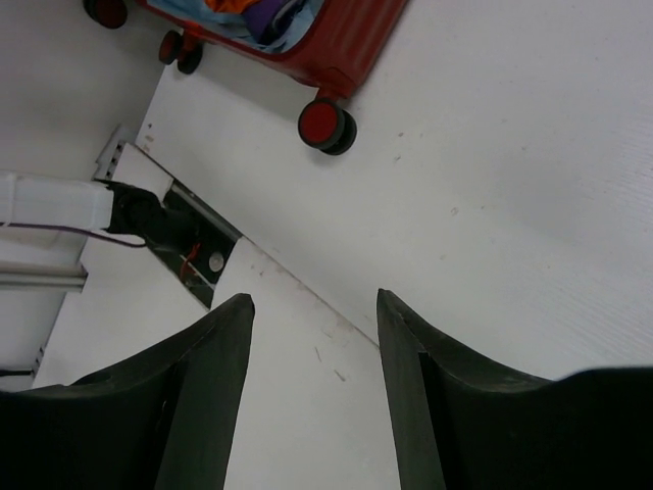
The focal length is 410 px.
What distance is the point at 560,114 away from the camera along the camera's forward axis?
0.35 metres

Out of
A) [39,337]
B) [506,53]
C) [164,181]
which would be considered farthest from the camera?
[39,337]

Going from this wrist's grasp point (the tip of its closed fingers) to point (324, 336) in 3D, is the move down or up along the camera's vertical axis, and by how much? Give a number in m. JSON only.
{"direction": "down", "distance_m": 0.083}

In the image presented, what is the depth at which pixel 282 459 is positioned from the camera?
0.48 meters

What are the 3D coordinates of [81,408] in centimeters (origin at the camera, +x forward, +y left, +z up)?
(4.6, 2.9, -1.9)

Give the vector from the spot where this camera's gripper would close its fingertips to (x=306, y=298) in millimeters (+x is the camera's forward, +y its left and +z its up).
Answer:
(340, 21, -42)

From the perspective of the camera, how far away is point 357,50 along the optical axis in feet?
1.38

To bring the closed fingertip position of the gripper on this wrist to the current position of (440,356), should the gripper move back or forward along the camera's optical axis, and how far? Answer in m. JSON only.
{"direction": "back", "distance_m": 0.065}

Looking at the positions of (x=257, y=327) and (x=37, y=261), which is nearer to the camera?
(x=257, y=327)

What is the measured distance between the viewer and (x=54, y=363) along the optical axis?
2.846ft

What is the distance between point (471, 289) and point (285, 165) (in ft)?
0.95

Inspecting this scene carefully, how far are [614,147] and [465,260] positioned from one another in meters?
0.15

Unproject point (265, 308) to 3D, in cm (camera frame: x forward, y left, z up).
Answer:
(52.3, 8.1, -7.9)

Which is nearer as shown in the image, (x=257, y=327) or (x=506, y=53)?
(x=506, y=53)

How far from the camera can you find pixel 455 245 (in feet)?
1.28

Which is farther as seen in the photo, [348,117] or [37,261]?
[37,261]

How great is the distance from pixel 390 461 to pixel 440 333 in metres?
0.36

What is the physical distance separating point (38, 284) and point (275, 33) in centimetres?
64.0

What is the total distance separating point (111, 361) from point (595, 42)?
32.79 inches

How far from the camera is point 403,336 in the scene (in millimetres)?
98

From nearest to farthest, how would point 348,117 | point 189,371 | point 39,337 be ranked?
point 189,371, point 348,117, point 39,337

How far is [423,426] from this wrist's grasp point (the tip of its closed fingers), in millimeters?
79

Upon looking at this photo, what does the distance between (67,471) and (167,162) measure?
2.365 feet

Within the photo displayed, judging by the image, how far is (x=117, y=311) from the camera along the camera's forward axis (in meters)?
0.74

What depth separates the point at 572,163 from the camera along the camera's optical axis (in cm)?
34.0

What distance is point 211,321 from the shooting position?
0.11 metres

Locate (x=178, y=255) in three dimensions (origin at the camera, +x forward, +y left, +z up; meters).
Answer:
(0.648, 0.242, -0.013)
